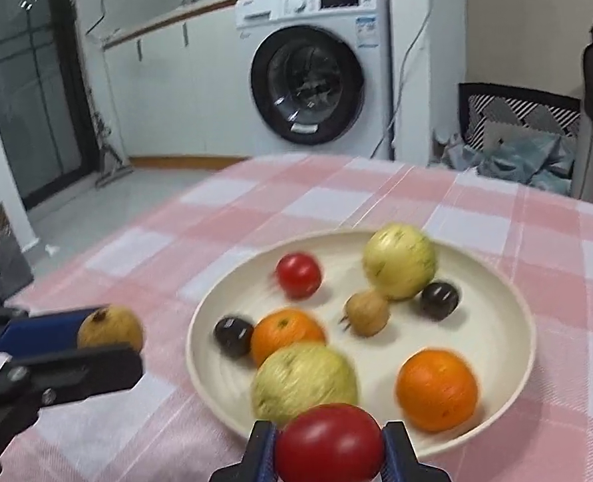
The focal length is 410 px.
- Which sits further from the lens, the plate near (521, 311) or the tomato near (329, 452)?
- the plate
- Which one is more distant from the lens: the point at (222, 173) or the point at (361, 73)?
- the point at (361, 73)
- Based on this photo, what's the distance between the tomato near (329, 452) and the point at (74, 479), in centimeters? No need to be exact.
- 17 centimetres
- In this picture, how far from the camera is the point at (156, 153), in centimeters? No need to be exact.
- 228 centimetres
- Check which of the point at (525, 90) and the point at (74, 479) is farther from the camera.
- the point at (525, 90)
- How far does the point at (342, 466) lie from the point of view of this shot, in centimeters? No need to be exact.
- 9 centimetres
